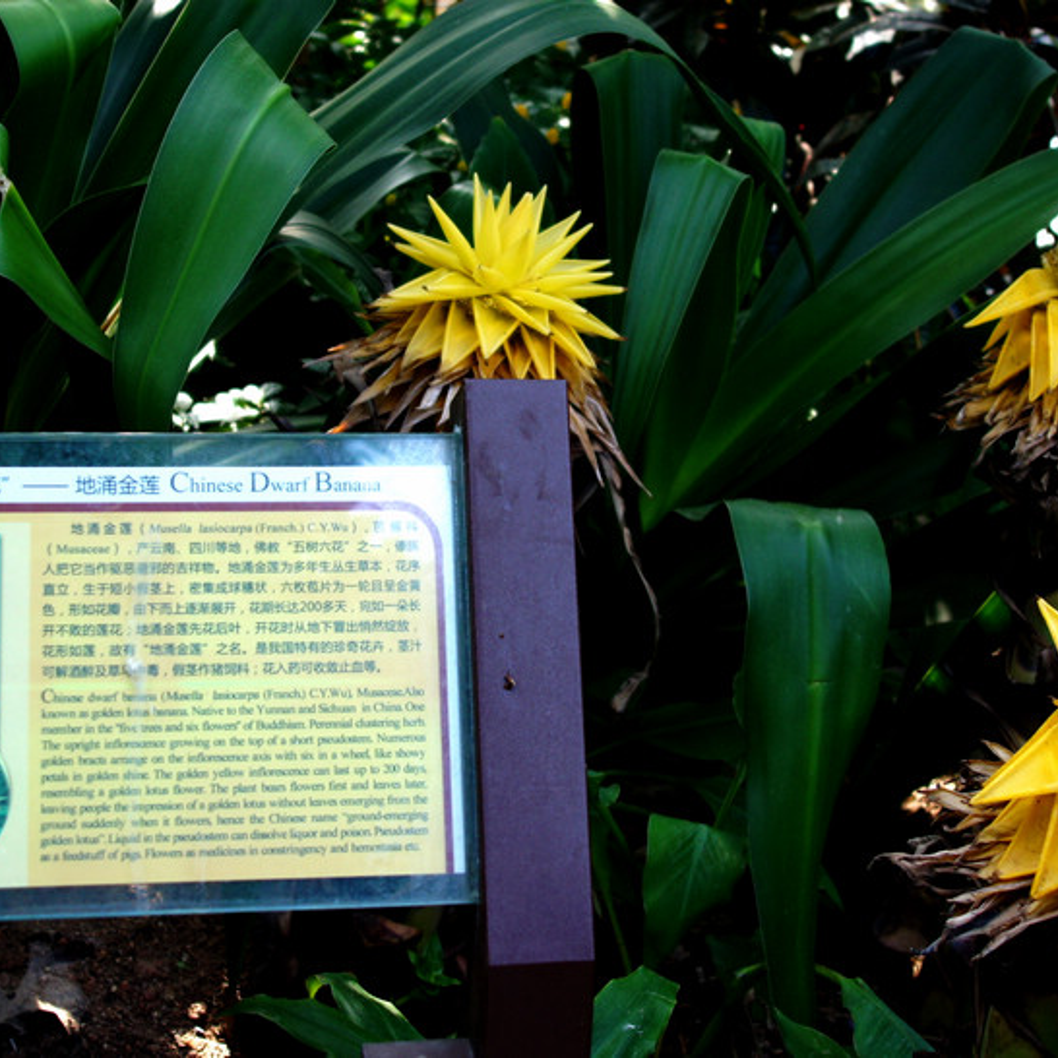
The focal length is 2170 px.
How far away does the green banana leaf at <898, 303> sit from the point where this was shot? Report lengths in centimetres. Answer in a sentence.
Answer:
The green banana leaf at <898, 303> has a depth from the camera of 136.7 cm.
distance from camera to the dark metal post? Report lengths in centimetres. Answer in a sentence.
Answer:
The camera sees the dark metal post at a depth of 97.6 cm.
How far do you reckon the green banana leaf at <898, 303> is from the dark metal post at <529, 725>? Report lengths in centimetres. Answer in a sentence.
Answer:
The distance from the green banana leaf at <898, 303> to the dark metal post at <529, 725> is 50.5 cm.
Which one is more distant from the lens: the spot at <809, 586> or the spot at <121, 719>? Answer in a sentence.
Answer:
Of the spot at <809, 586> and the spot at <121, 719>, the one with the larger depth is the spot at <809, 586>.
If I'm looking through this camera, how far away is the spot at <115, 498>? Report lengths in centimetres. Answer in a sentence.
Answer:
From the look of it, the spot at <115, 498> is 98.6 cm from the camera.
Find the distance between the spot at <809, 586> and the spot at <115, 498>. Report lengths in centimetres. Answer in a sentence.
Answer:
The spot at <115, 498> lies at a distance from the spot at <809, 586> of about 39.9 cm.
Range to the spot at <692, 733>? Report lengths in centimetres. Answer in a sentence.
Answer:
The estimated depth of the spot at <692, 733> from the camera is 142.9 cm.
